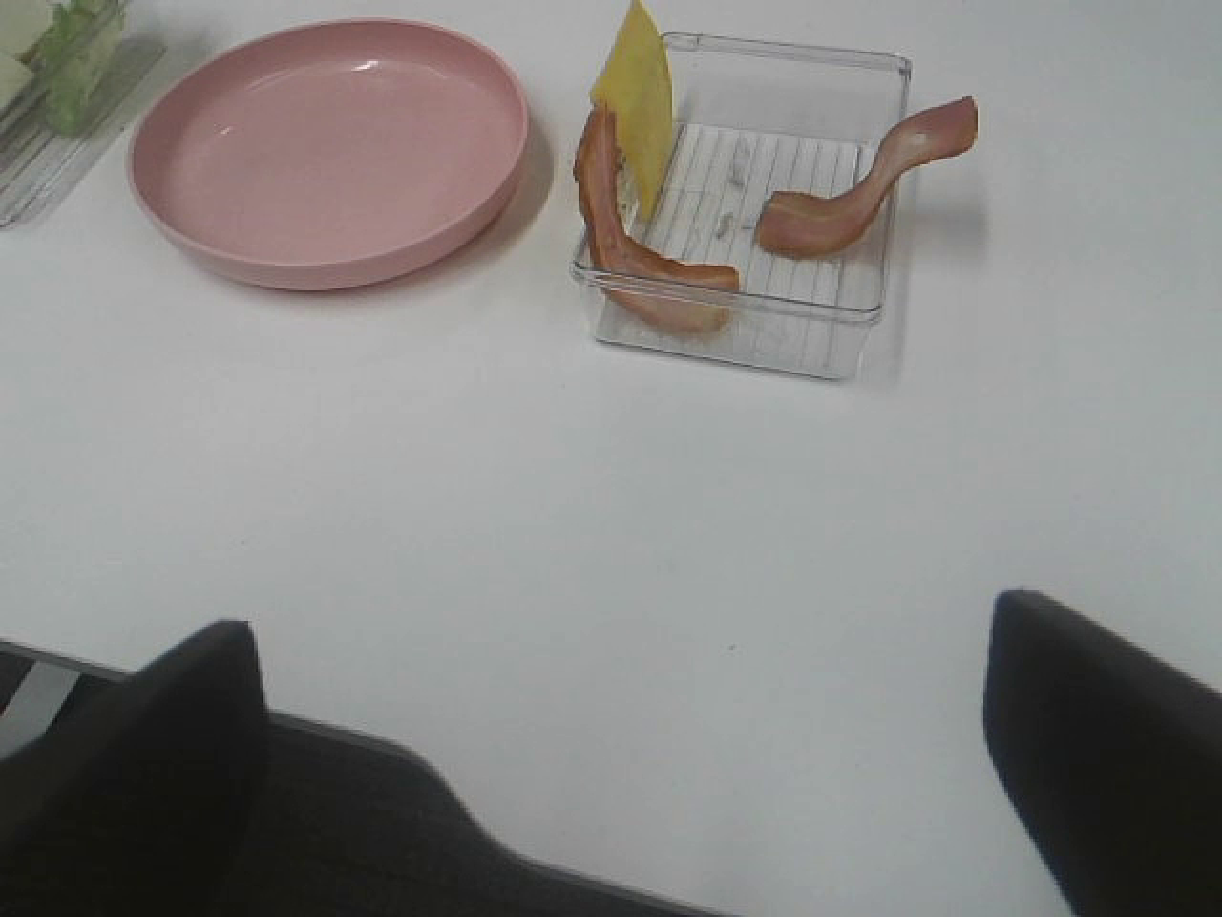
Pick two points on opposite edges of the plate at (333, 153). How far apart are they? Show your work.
Real span ≈ 19.4 cm
Edges: (137, 195), (528, 116)
Span in the image = √((528 - 137)² + (195 - 116)²) = 399 px
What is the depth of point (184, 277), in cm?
47.1
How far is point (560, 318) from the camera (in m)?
0.45
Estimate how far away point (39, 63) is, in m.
0.57
